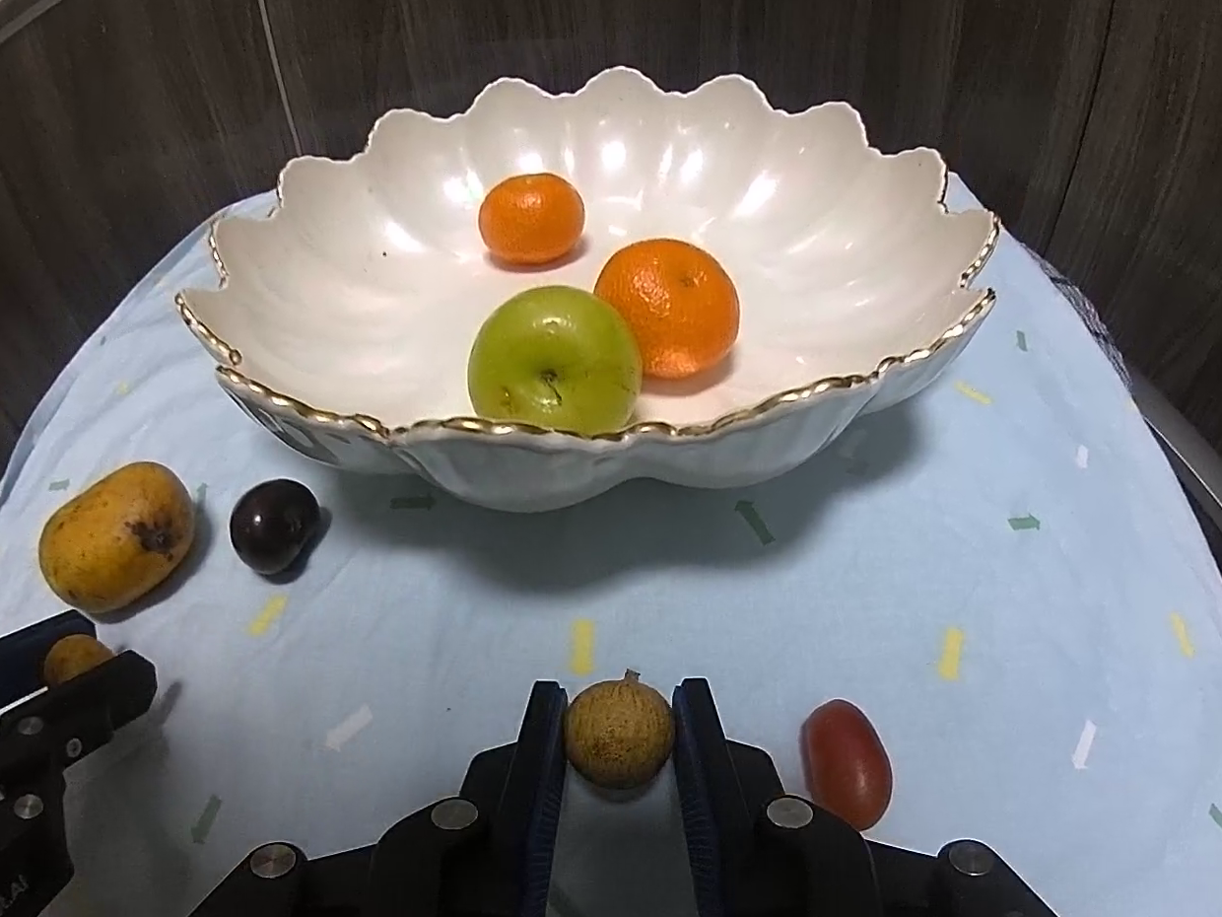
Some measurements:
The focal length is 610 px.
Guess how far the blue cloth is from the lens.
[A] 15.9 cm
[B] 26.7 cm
A
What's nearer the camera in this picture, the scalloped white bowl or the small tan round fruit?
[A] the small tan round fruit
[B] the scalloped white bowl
A
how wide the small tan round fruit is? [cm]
2.3 cm
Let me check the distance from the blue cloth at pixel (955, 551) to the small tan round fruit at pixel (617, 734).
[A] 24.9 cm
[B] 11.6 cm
B
